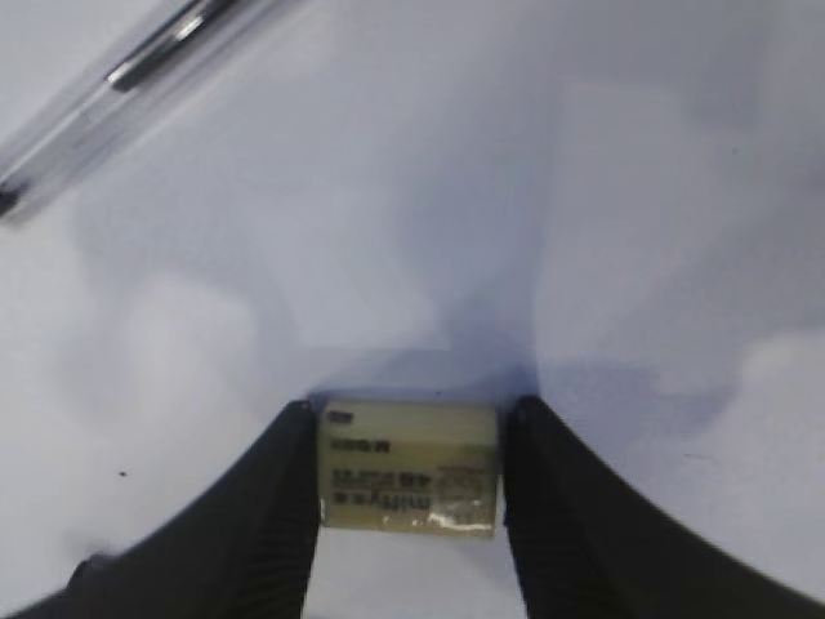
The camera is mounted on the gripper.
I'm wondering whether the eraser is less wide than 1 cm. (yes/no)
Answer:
No
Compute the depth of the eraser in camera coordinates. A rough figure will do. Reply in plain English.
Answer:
The depth at the eraser is 11 cm.
